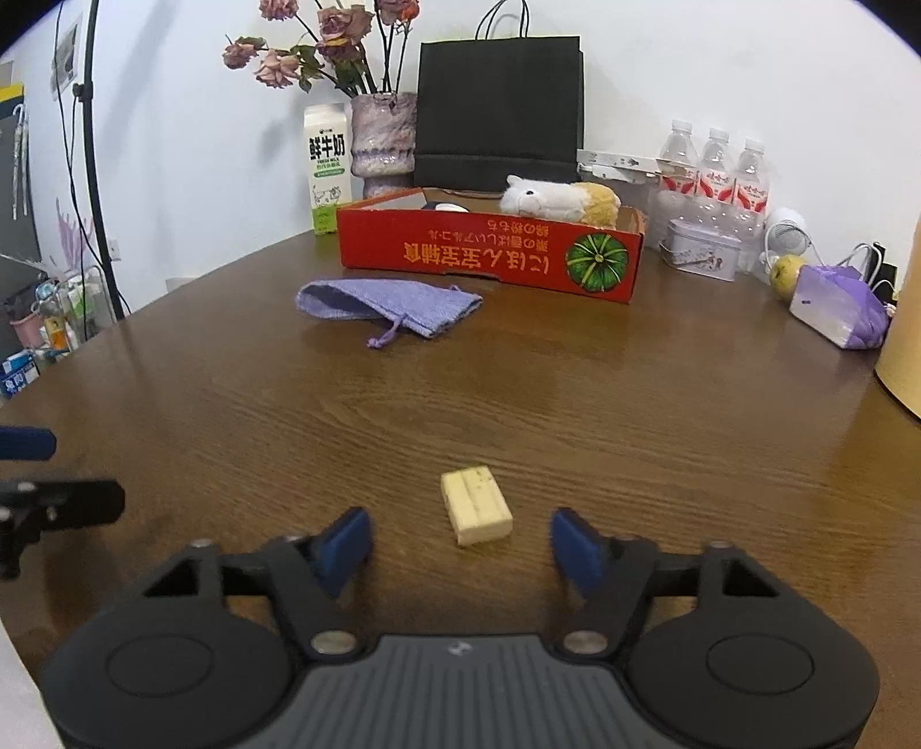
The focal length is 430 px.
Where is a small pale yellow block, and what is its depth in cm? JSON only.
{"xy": [476, 506], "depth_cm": 16.3}
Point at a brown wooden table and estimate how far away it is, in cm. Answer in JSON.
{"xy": [662, 415], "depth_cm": 23.4}
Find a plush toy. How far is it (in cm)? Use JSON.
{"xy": [562, 202], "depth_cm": 36.2}
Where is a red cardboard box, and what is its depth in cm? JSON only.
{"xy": [490, 260], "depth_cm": 40.5}
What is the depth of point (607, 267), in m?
0.37
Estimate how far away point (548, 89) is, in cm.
45.8
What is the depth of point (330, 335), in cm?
31.7
